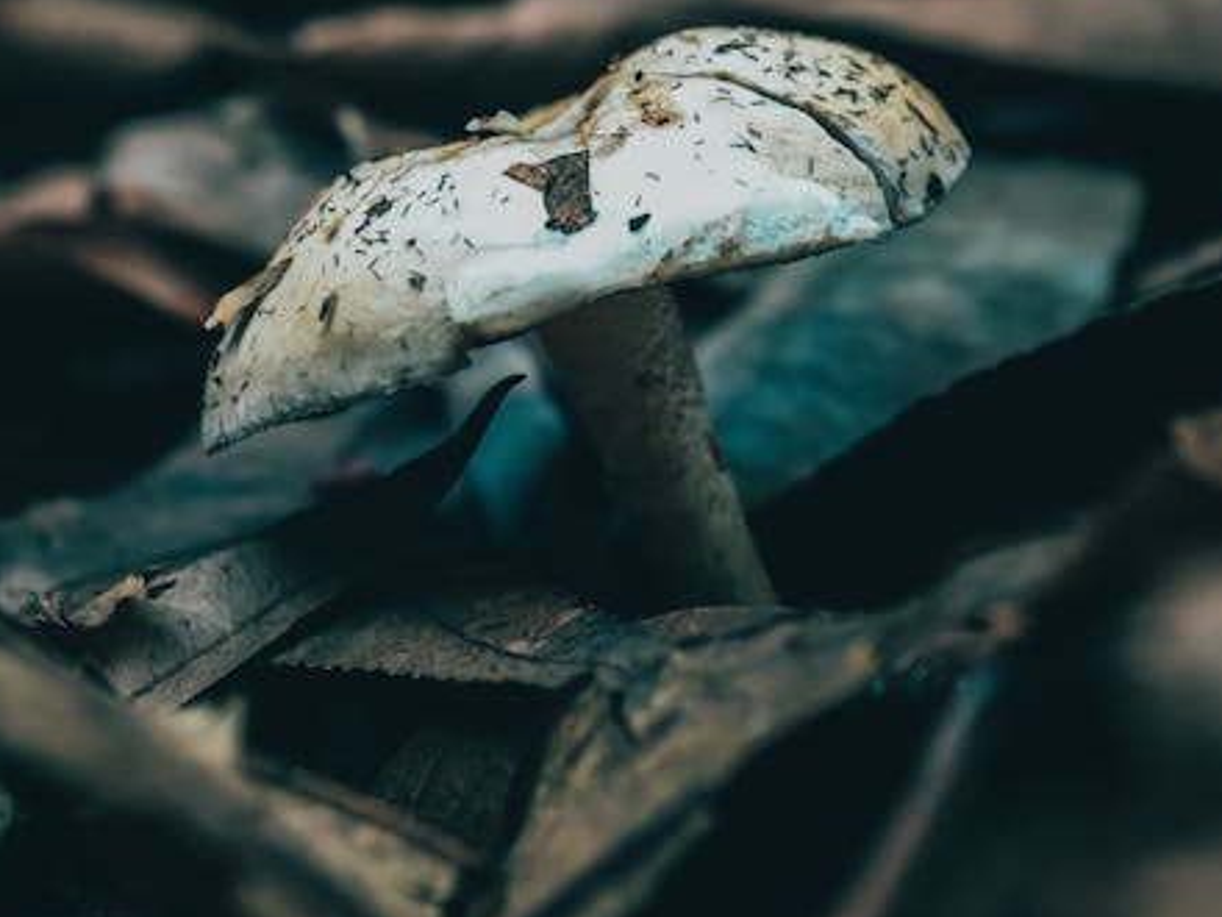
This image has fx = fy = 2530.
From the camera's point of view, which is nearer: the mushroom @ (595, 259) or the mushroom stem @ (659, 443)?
The closer one is the mushroom.
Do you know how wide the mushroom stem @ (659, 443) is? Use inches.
Close to 0.4in.
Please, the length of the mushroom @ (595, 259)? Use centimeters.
Around 6.6cm long.
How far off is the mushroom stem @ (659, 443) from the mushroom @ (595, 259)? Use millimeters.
I'd say 43mm.
